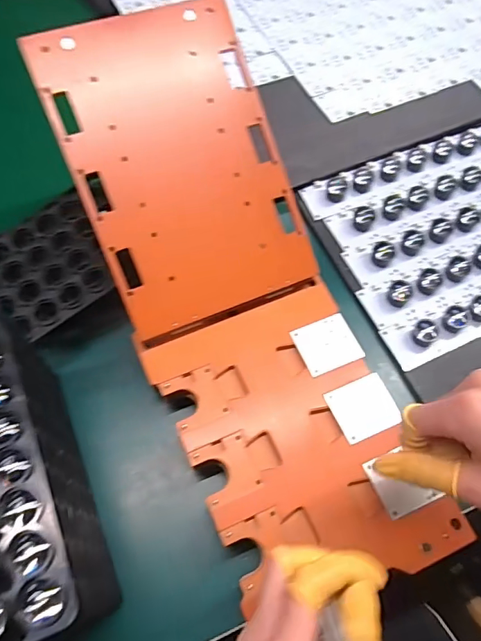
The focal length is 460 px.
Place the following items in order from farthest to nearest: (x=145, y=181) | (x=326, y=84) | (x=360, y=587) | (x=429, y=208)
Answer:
(x=326, y=84) > (x=429, y=208) > (x=145, y=181) > (x=360, y=587)

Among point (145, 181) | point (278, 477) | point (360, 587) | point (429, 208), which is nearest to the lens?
point (360, 587)

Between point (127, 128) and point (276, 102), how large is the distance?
230 millimetres

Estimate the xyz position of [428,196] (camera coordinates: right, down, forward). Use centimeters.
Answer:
(19.1, -12.4, 48.4)

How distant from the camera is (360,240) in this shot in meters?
0.47

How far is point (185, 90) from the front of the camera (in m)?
0.38

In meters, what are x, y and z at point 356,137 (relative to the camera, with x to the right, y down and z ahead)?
(0.127, -0.198, 0.527)

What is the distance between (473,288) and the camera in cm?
44.6

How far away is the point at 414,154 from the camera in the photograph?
513 mm

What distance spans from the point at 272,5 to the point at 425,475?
609 millimetres

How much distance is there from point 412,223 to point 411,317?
4.28 inches

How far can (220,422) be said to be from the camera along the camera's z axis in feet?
1.15

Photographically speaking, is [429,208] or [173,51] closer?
[173,51]

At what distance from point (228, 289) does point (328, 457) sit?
0.510 feet

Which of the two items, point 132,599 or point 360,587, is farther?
point 132,599

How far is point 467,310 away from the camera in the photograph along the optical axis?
1.384 ft

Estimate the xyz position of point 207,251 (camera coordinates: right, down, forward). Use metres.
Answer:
(-0.027, -0.054, 0.381)

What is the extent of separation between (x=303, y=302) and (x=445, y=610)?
68.8cm

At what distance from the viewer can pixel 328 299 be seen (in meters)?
0.40

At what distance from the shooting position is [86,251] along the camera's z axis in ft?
1.31

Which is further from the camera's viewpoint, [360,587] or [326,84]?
[326,84]

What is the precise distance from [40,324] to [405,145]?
41.8 cm

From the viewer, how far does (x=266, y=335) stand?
1.276ft
